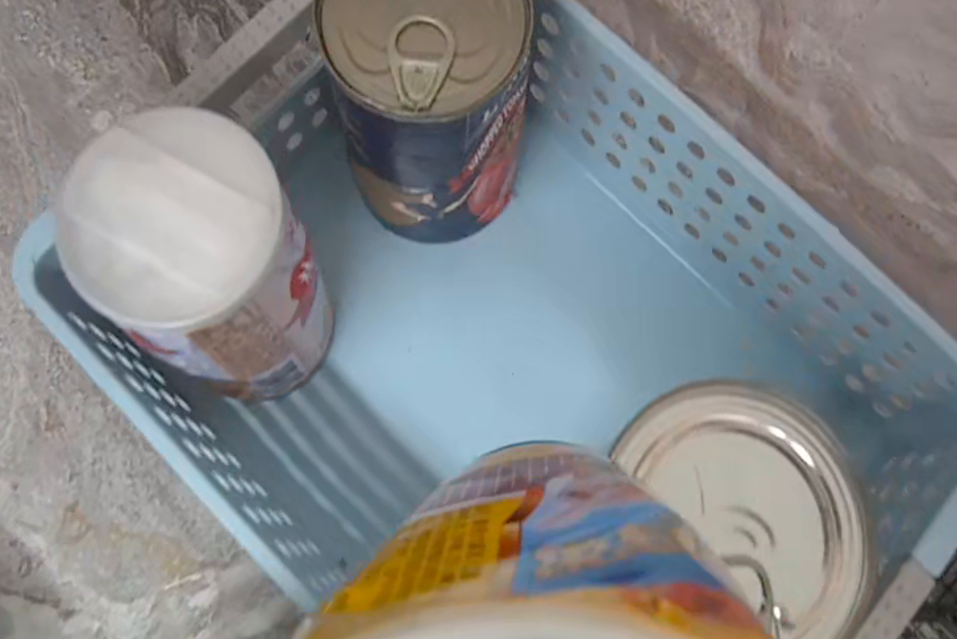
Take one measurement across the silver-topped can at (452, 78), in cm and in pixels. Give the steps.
Actual size ≈ 6.5 cm
Edges: (333, 78), (528, 78)
Apparent size = 528 − 333 = 195 px
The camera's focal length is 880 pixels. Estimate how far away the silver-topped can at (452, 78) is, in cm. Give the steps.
Depth = focal length × actual size / apparent size = 880 × 6.5 / 195 = 29.3 cm
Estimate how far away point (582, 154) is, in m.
0.403
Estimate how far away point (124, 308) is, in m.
0.260
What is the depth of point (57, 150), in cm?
40.3
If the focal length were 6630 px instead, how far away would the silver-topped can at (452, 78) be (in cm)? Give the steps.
Depth = focal length × actual size / apparent size = 6630 × 6.5 / 195 = 221.0 cm
